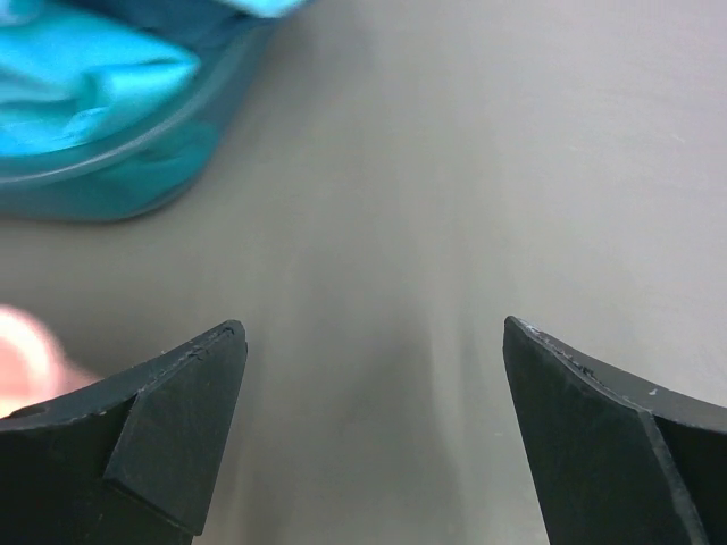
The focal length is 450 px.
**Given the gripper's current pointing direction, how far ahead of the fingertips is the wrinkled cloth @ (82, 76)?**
Something like 0.052 meters.

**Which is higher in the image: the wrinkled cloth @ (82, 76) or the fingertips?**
The wrinkled cloth @ (82, 76) is higher in the image.

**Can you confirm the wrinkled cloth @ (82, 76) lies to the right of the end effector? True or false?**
False

